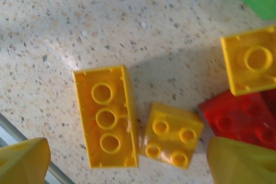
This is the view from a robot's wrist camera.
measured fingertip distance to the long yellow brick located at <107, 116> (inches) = 1.3
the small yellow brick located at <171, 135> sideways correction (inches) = right: 1.0
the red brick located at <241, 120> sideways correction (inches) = right: 2.5
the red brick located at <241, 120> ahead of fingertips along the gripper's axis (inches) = 0.7
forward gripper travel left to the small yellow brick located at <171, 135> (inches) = 0.8
